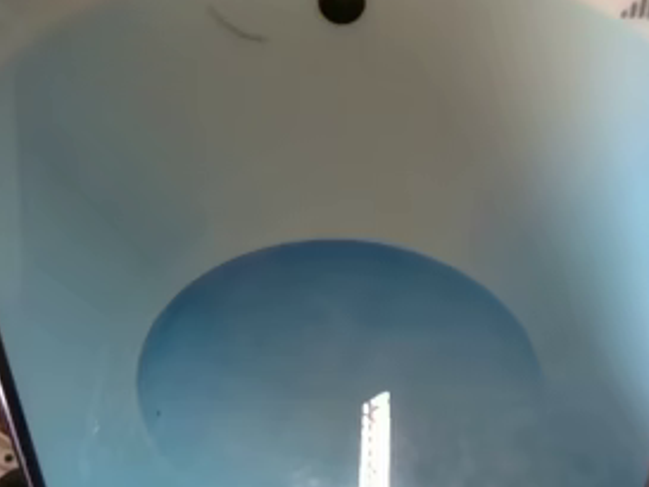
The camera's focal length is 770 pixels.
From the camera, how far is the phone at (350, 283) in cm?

7.3

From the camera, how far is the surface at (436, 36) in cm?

6.1

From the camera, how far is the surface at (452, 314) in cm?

7.4

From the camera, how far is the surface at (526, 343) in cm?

7.5

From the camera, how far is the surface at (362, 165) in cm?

6.7

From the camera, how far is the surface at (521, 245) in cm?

7.0

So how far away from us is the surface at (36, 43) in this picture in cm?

6.3

